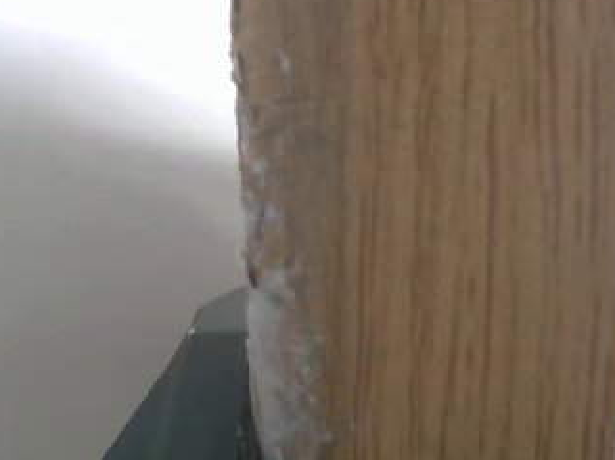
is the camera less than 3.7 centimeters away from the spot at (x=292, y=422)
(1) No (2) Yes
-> (1)
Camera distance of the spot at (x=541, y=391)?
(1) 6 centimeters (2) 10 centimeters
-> (1)
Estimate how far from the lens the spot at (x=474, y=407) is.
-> 6 centimeters.
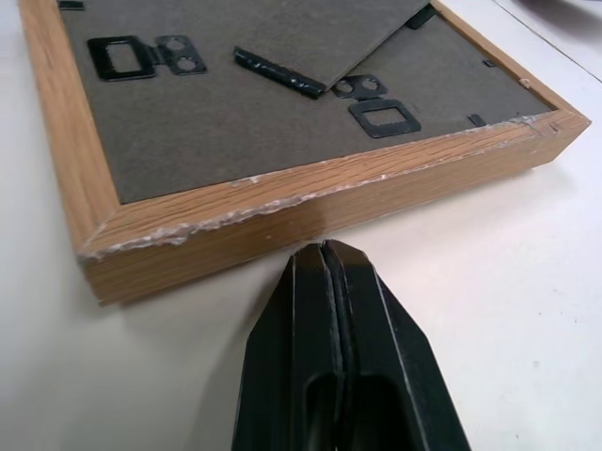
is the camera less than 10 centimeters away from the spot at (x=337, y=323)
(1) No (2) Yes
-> (2)
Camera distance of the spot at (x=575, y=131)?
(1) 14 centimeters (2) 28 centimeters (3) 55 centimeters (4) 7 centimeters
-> (1)
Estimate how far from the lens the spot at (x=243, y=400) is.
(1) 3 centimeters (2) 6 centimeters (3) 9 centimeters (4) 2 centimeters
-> (2)
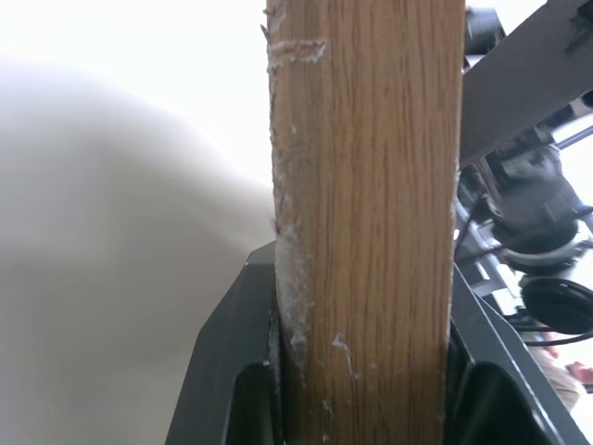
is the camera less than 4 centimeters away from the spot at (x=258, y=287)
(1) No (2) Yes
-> (1)
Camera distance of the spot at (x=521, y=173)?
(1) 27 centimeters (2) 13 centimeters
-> (1)
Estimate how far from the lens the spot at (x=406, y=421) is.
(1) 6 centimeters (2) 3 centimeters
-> (1)
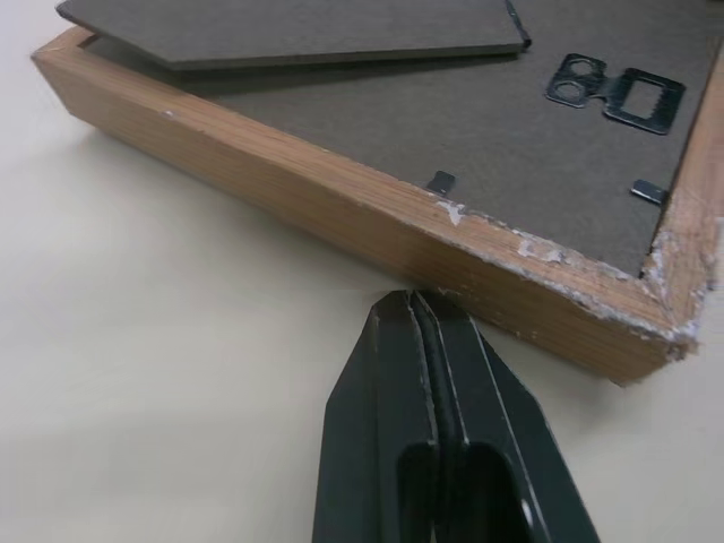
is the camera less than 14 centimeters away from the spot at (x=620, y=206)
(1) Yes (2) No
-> (1)
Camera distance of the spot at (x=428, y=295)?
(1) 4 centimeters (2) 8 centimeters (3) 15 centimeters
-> (2)
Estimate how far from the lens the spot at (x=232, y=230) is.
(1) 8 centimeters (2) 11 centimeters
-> (2)
